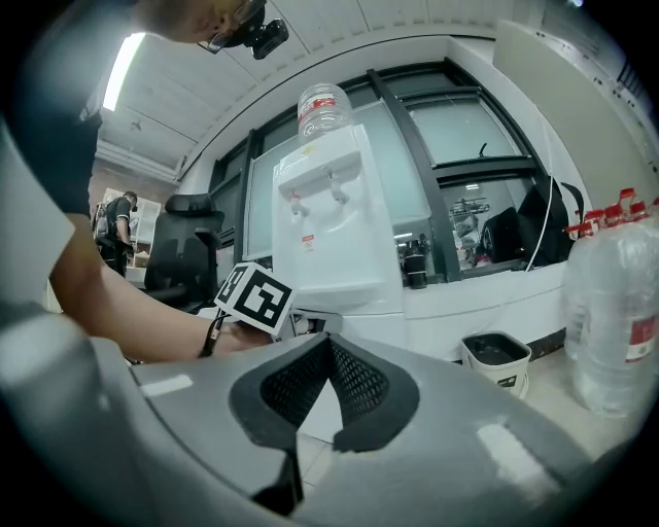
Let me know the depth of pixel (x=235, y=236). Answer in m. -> Depth: 1.441 meters.
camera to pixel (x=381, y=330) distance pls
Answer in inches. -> 10.5 inches, roughly.
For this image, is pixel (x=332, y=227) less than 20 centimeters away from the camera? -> no
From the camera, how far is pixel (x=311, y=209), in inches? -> 15.2 inches or so.
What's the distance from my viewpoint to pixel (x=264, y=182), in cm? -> About 146.9 centimeters.
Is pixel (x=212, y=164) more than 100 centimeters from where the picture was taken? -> yes
